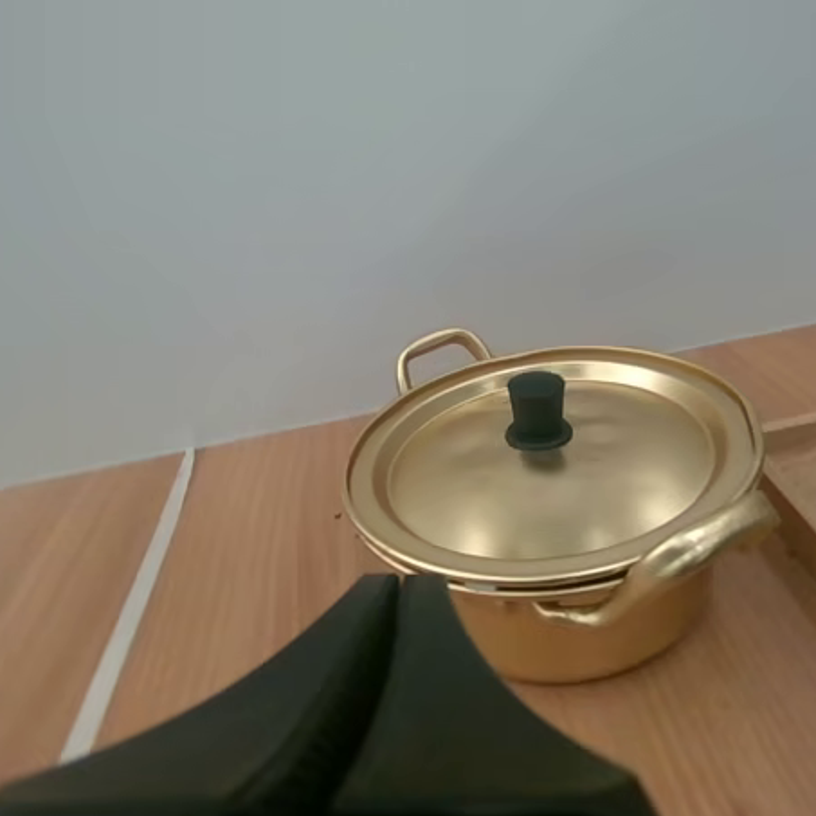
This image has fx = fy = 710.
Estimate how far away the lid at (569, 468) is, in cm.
29.5
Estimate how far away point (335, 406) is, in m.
0.498
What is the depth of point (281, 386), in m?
0.485
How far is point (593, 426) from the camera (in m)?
0.294
